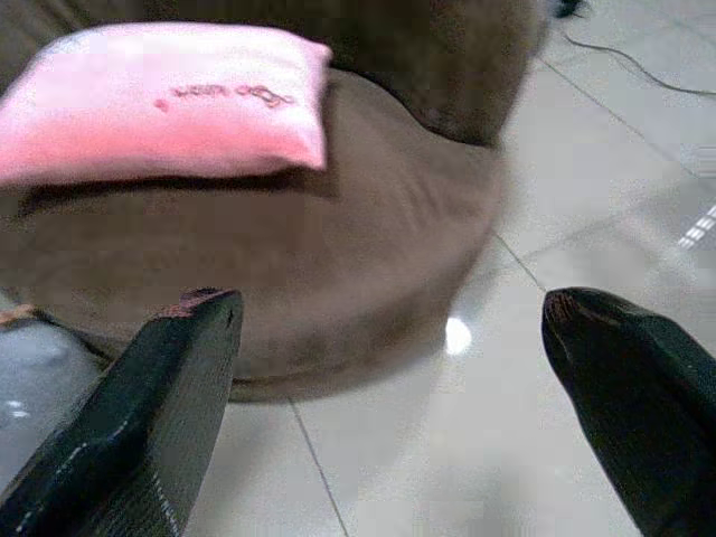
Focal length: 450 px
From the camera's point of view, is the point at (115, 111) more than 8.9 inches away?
yep
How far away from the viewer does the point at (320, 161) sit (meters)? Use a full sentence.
The distance from the camera to the point at (320, 161) is 0.506 meters.
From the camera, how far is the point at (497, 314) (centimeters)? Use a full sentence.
The point at (497, 314) sits 88.3 centimeters from the camera.
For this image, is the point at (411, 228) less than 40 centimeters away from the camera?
nope
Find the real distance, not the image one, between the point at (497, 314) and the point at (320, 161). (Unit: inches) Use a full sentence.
The Euclidean distance from the point at (497, 314) to the point at (320, 161) measures 21.1 inches.
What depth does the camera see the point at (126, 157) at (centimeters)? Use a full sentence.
Looking through the camera, the point at (126, 157) is about 48.1 centimeters away.
